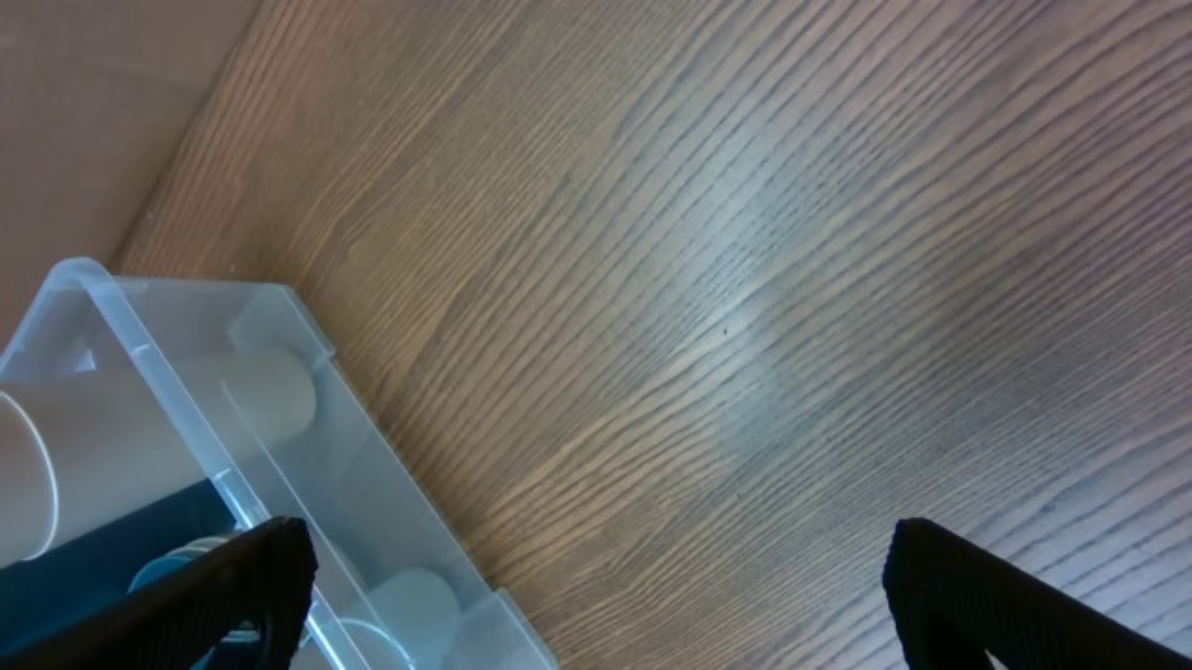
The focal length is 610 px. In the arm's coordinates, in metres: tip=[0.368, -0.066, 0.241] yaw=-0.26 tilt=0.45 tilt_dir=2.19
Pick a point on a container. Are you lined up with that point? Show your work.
Container: pixel (121, 328)
Where the gripper would land: (754, 333)
Gap right in the picture: about -0.306 m
Gap up in the picture: about 0.003 m
Picture right, in the arm's axes = (cos(yaw), sin(yaw)) = (cos(-0.26), sin(-0.26)) = (0.966, -0.257)
Picture up, in the arm's axes = (-sin(yaw), cos(yaw)) = (0.257, 0.966)
Move = gap right * picture right + gap up * picture up = -0.306 * (0.966, -0.257) + 0.003 * (0.257, 0.966) = (-0.295, 0.082) m
Target = tip + move = (0.368, -0.066) + (-0.295, 0.082) = (0.073, 0.016) m
Distance to move = sqrt((-0.295)^2 + 0.082^2) = 0.306 m
Lined up (within 0.02 m)? 0.306 >= 0.02, so no
